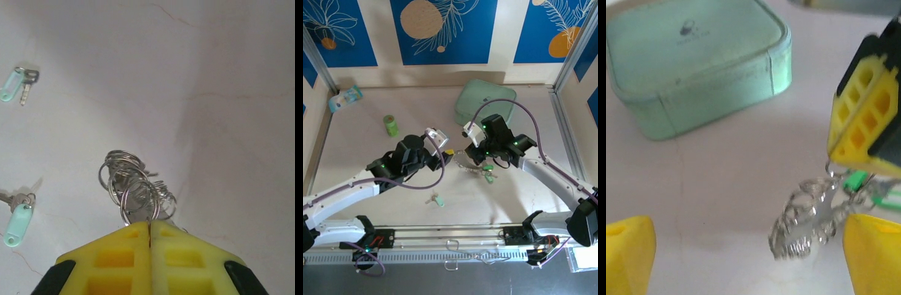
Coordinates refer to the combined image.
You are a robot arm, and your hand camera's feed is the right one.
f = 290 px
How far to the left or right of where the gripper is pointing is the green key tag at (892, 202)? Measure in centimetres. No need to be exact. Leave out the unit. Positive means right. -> 16
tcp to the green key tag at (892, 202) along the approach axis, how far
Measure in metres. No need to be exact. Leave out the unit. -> 0.19
